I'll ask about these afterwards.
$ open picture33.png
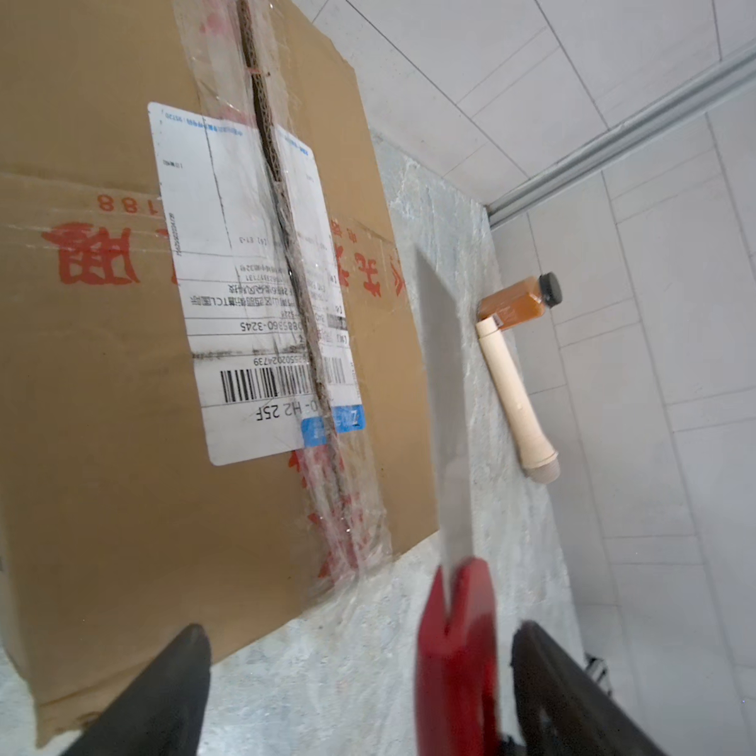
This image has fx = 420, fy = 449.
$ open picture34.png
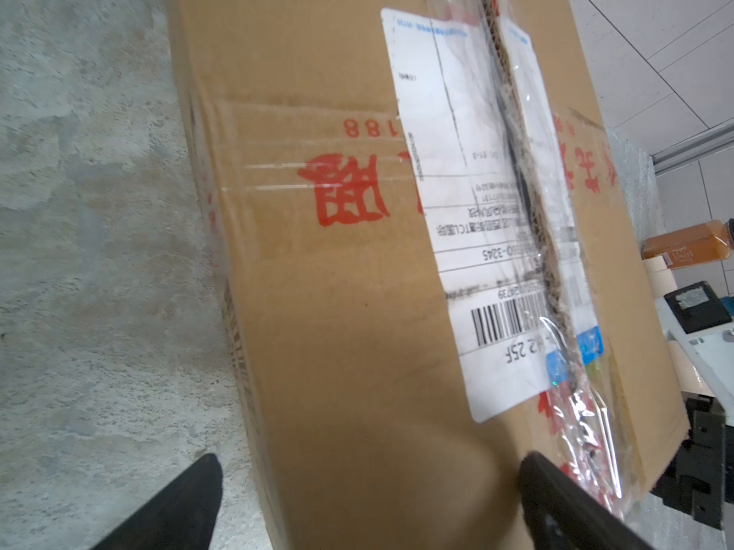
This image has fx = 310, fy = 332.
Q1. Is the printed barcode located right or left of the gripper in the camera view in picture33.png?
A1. left

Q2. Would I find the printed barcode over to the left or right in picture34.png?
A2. right

